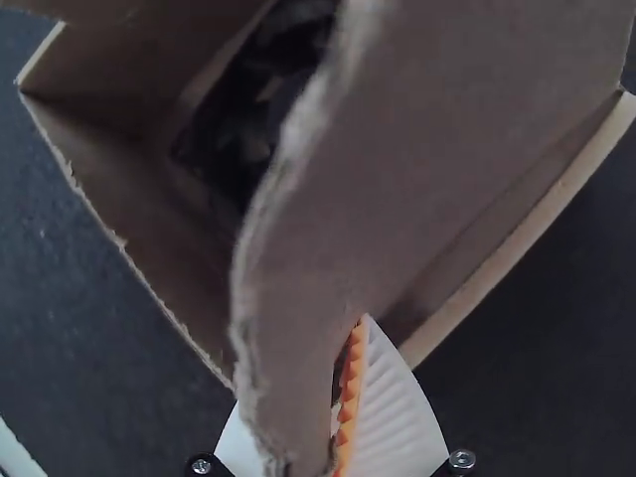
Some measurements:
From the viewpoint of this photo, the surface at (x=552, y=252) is nineteen centimetres away.
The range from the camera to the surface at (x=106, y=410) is twenty-four centimetres.
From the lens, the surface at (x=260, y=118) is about twenty-one centimetres away.
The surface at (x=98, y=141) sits twenty centimetres from the camera.
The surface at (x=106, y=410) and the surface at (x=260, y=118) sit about sixteen centimetres from each other.
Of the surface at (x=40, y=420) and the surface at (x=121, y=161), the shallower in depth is the surface at (x=121, y=161).
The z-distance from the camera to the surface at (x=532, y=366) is nineteen centimetres.
